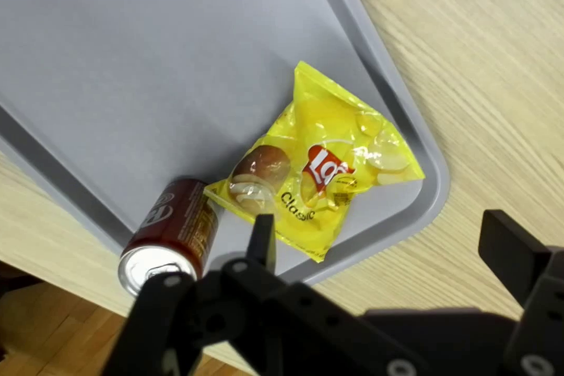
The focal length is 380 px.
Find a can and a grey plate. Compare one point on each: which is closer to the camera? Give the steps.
Can: at (169, 244), depth ≈ 25.6 cm
Grey plate: at (129, 90), depth ≈ 30.7 cm
Compare the depths: 25.6 < 30.7
Answer: can
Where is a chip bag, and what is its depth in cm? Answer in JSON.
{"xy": [331, 150], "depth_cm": 27.1}
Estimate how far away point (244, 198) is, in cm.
31.1
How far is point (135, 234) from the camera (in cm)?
26.9
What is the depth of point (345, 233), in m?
0.376
